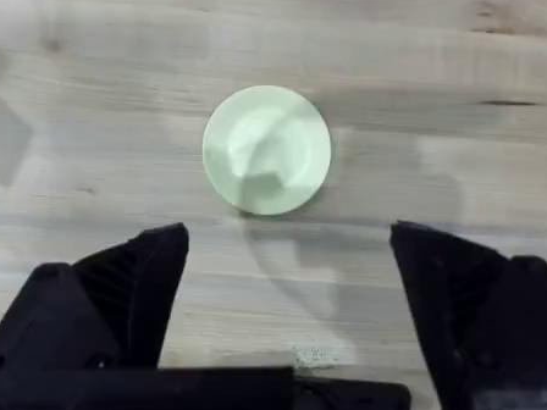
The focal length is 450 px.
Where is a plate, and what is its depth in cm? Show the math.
Pixel: (265, 140)
Opposite edges: (203, 150), (331, 150)
Apparent span = 331 − 203 = 128 px
Real span ≈ 11.5 cm
Depth = focal length × real span / apparent span = 450 × 11.5 / 128 = 40.4 cm
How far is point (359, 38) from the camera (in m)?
0.388
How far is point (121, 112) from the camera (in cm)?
40.1
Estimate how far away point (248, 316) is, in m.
0.430
